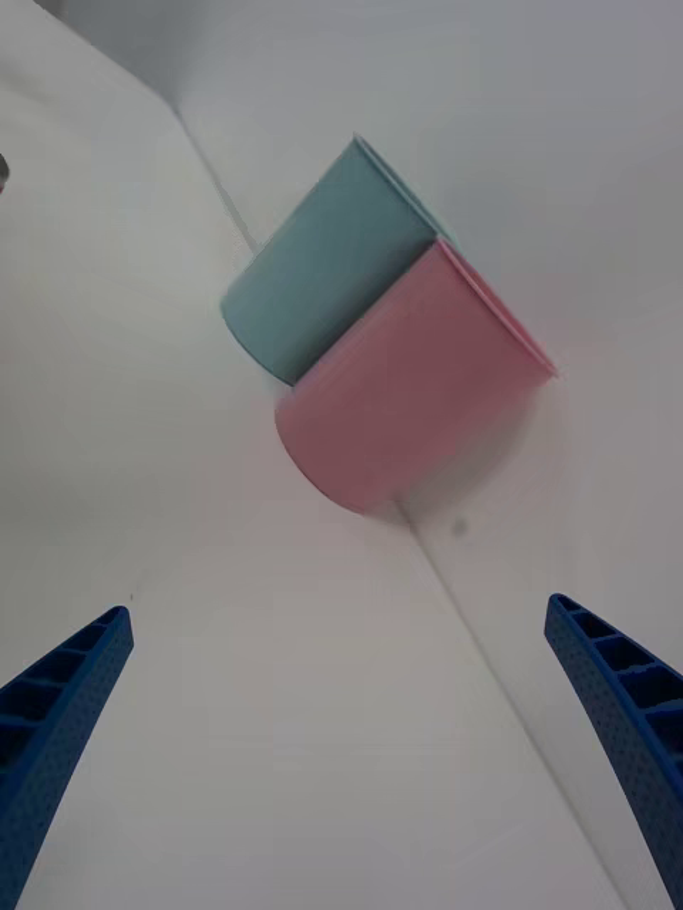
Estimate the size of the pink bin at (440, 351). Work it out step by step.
Actual size ≈ 26.6 cm
Opposite edges: (301, 468), (502, 302)
Apparent size = √((502 - 301)² + (468 - 302)²) = 261 px
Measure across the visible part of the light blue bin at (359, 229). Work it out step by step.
Actual size ≈ 22.6 cm
Opposite edges: (236, 339), (406, 187)
Apparent size = √((406 - 236)² + (339 - 187)²) = 228 px
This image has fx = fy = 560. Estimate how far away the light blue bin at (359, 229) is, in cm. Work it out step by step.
Distance = focal length · actual size / apparent size = 560 · 22.6 / 228 = 55.5 cm
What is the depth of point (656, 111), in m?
0.52
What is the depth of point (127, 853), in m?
0.22
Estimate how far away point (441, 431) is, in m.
0.48
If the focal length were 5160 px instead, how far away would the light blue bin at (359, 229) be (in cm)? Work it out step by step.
Distance = focal length · actual size / apparent size = 5160 · 22.6 / 228 = 511.5 cm
